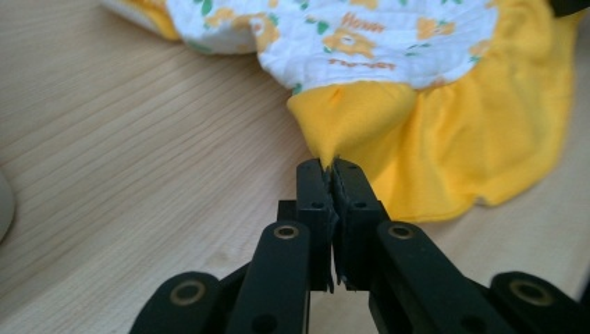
| closest between pixel (x=316, y=131) and pixel (x=391, y=137) | Pixel (x=316, y=131). |
| distance from camera to pixel (x=252, y=132) | 17.8cm. |
| estimated depth of pixel (x=43, y=139) | 16.5cm. |
| measured depth of pixel (x=272, y=262) | 6.3cm. |
| pixel (x=272, y=142) depth (from camera) | 17.6cm. |
